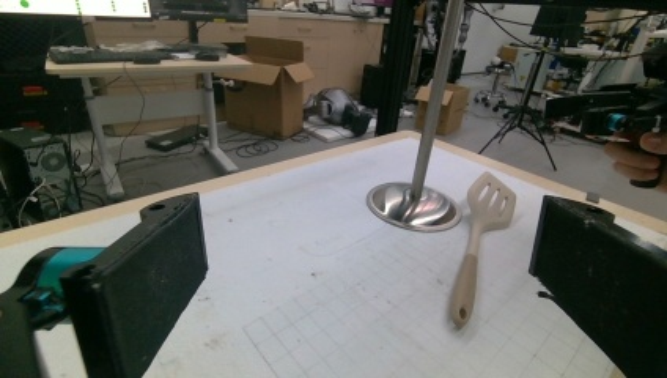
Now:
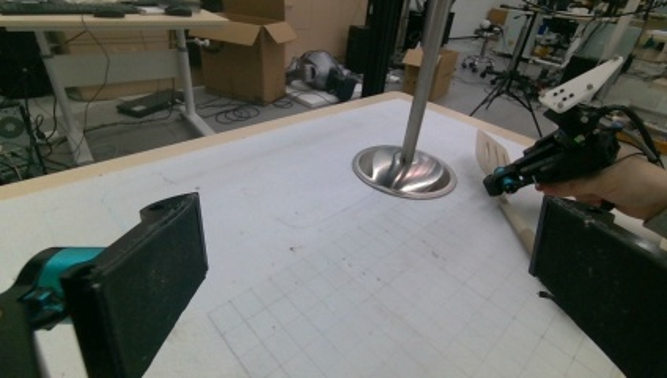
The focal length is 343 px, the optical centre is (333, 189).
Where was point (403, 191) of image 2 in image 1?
[412, 224]
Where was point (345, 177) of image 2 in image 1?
[360, 211]
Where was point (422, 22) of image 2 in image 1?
[434, 60]
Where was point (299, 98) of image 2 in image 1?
[316, 133]
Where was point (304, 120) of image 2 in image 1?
[323, 159]
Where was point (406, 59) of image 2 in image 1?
[419, 94]
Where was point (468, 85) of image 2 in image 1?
[480, 119]
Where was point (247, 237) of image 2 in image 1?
[275, 263]
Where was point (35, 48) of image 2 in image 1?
[79, 90]
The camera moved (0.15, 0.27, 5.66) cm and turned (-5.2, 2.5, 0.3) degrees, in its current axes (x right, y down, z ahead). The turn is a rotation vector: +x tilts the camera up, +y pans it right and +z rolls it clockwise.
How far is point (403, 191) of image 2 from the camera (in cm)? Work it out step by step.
Match in image 1: (412, 224)
Lens distortion: small
With the camera's turn undone = (412, 224) rotated by (5.2, -2.5, -0.3) degrees = (396, 192)
Disparity in x = 396 − 403 = -7 px, too small to triangulate
Depth by eye ≈ 44.1 cm
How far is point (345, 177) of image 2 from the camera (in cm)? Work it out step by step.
Match in image 1: (360, 211)
Lens distortion: small
With the camera's turn undone = (360, 211) rotated by (5.2, -2.5, -0.3) degrees = (345, 180)
Disparity in y = 180 − 177 = 3 px, too small to triangulate
Depth by eye ≈ 46.6 cm
